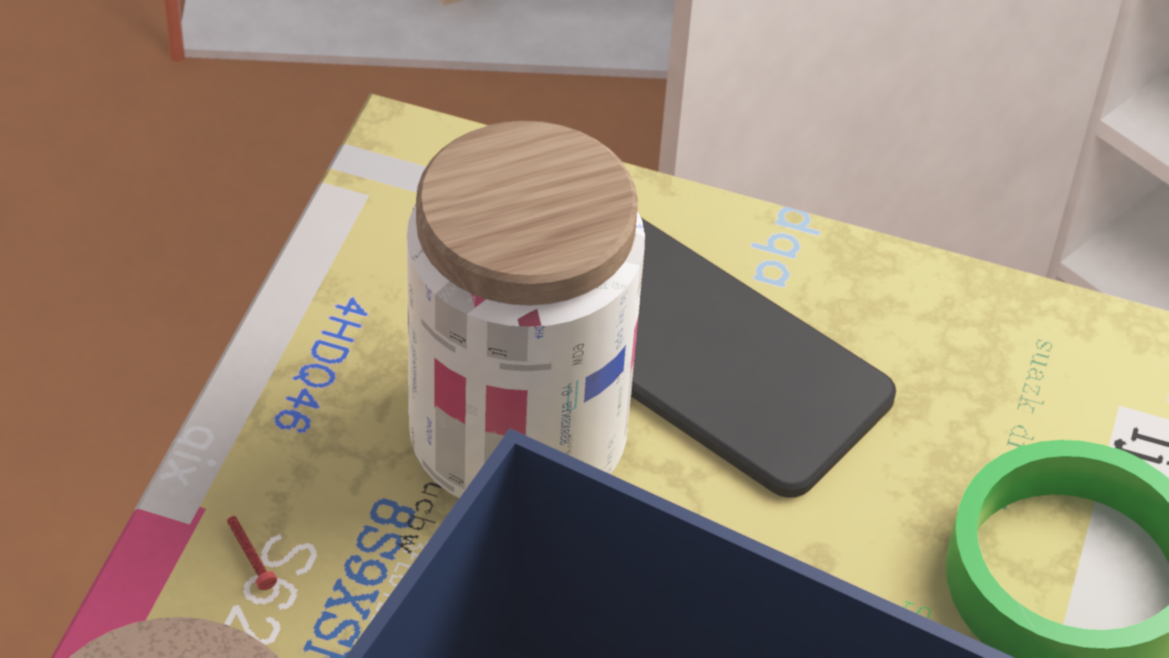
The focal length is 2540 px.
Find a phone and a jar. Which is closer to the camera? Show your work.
Phone: at (747, 372), depth ≈ 97.0 cm
Jar: at (521, 298), depth ≈ 83.9 cm
Depths: 83.9 < 97.0
Answer: jar
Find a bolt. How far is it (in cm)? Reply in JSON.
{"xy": [252, 556], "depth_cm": 90.8}
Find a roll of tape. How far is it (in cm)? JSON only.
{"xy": [1055, 476], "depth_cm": 94.0}
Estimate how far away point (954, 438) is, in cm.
96.4
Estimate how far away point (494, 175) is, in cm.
86.2
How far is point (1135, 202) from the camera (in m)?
2.049
